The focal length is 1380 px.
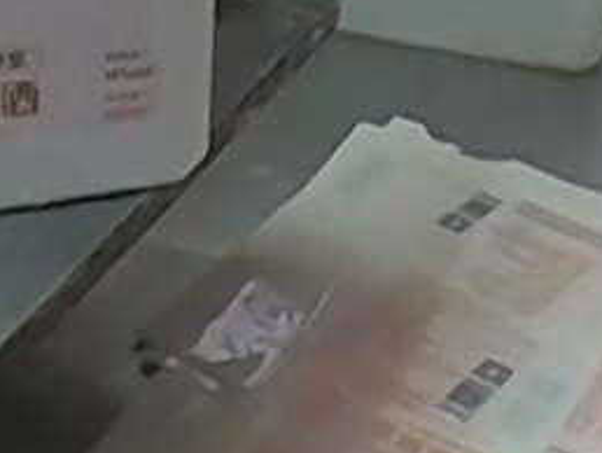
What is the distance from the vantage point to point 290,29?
46.5 centimetres

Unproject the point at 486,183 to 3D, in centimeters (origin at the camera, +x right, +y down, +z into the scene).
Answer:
(8.4, -2.0, 62.1)

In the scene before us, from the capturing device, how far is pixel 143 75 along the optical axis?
0.354m

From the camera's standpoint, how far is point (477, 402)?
19.50 inches

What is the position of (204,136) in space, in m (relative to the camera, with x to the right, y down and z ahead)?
(-0.026, -0.024, 0.378)

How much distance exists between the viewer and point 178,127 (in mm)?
367

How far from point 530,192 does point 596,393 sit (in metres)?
0.138

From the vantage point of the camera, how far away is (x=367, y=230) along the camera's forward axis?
57.7 cm

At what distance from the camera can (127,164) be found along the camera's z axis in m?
0.367

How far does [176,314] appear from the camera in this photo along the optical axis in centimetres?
52.1

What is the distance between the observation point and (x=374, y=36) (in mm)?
747

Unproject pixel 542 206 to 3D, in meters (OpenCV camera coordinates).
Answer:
(0.107, -0.009, 0.608)

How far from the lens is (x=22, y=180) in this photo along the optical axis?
0.357 meters

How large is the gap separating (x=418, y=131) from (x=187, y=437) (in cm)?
23.7
